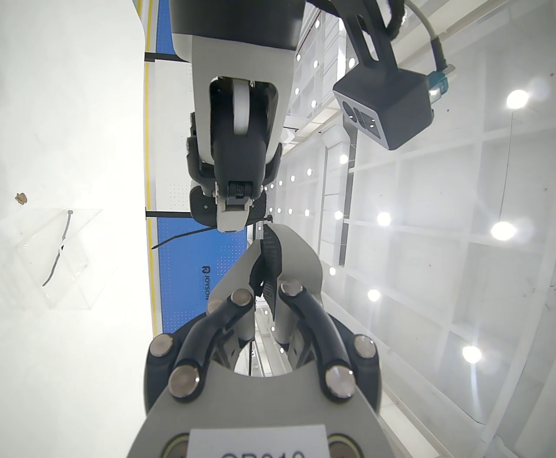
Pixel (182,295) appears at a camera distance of 1.9 meters.
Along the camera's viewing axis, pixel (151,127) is 1.7 meters out.
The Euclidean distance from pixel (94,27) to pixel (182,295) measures 1.9 meters.
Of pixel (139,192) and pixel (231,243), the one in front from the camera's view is pixel (139,192).
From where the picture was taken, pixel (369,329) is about 4.3 meters away.
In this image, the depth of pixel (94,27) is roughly 0.3 meters.
